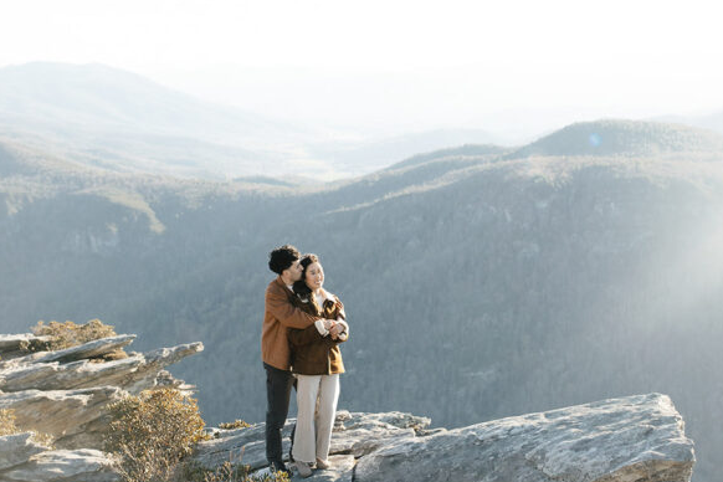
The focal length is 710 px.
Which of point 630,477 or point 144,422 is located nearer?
point 630,477

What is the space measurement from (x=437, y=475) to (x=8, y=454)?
31.7 feet

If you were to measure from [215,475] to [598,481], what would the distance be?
22.7 feet

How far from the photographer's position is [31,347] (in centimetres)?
2570

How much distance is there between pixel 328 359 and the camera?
1199 cm

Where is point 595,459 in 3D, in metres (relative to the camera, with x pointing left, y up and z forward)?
(-3.77, -3.55, 11.69)

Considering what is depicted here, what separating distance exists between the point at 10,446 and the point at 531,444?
36.9ft

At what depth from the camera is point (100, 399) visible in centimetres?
1967

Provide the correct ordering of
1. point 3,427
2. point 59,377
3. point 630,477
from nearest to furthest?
1. point 630,477
2. point 3,427
3. point 59,377

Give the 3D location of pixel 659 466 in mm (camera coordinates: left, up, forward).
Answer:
(-4657, -3567, 11416)

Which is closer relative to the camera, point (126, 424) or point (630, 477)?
point (630, 477)

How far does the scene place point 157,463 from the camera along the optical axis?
1406cm

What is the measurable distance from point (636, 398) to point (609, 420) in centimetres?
168

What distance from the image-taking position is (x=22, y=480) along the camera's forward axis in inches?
587

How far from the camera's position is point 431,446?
13.7 metres

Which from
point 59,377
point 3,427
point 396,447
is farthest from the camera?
point 59,377

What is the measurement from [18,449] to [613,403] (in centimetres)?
1271

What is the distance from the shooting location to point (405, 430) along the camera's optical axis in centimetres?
1627

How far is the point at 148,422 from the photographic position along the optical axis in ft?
50.7

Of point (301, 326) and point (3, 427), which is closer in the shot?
point (301, 326)

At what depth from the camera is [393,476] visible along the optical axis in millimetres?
13353

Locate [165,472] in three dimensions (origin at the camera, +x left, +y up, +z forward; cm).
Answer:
(388, -460, 1372)

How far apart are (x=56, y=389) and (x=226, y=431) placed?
6772mm
